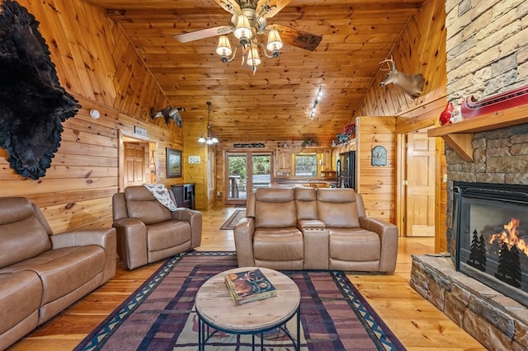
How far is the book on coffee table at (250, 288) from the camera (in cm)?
153.8
